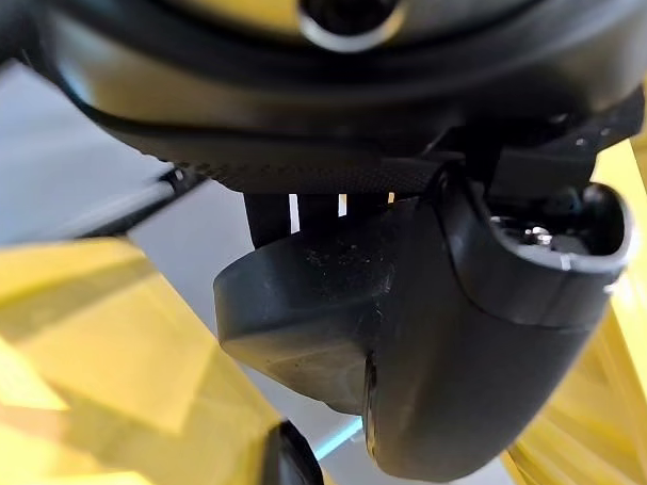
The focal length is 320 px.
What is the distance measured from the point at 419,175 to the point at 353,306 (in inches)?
1.43

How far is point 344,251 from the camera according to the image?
0.301 feet

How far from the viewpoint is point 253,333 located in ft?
0.319

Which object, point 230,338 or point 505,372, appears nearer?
point 505,372

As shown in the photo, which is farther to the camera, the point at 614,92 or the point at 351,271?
the point at 351,271

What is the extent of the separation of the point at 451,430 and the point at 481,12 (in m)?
0.080

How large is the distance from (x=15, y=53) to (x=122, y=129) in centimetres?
21.7

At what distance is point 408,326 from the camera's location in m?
0.067

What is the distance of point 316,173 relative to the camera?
2.86 inches

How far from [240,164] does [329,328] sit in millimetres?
47

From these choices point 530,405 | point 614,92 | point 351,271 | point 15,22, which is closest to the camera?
point 614,92

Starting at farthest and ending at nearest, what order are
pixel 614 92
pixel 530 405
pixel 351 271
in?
pixel 351 271 → pixel 530 405 → pixel 614 92

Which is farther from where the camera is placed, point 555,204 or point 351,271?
point 351,271

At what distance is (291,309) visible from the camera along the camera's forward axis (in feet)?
0.299

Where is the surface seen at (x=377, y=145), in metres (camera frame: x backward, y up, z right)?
(-0.056, 0.017, 0.009)

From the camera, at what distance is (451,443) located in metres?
0.075

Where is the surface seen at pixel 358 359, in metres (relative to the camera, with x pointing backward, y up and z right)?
(-0.091, -0.034, 0.010)

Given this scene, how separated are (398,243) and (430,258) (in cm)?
2.6

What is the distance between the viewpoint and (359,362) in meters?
0.092

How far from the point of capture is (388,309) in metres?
0.075

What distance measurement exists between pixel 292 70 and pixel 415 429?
0.080m

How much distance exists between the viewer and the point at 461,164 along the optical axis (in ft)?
0.195

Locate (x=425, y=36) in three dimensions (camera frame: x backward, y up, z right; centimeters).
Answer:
(-4.2, 2.6, 1.3)
